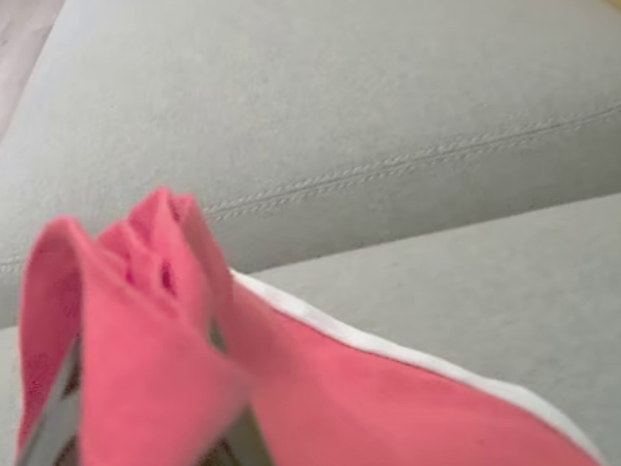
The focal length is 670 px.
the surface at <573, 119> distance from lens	19 in.
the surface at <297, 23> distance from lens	24 in.
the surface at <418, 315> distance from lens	12 in.
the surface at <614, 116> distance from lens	19 in.
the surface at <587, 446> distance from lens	9 in.
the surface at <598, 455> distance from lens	9 in.
